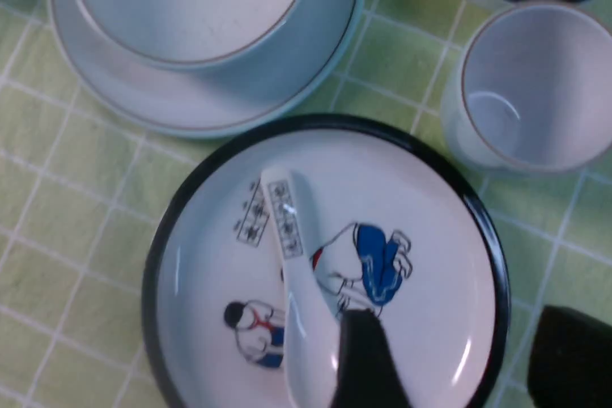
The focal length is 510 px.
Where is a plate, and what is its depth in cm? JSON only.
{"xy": [403, 244], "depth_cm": 28.1}
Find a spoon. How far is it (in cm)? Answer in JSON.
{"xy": [312, 327], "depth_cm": 27.1}
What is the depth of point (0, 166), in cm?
30.5
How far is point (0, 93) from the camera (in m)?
0.308
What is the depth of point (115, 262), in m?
0.296
